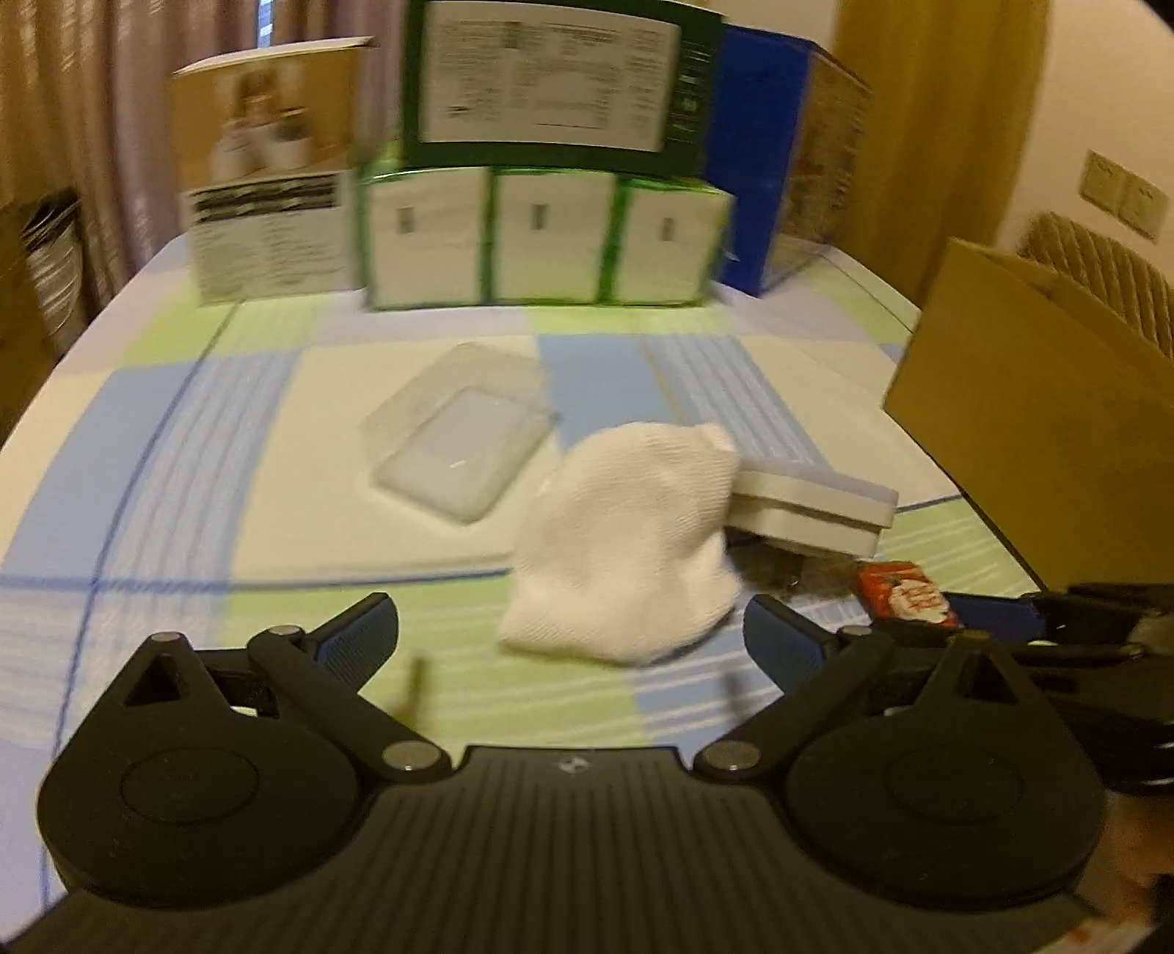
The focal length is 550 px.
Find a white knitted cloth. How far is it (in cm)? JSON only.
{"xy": [621, 574], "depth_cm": 18.1}
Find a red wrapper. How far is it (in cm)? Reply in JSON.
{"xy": [894, 591], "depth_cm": 19.9}
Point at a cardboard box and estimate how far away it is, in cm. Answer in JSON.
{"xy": [263, 124], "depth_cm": 26.1}
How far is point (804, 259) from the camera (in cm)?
50.8
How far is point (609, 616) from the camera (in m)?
0.176
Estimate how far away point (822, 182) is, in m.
0.445
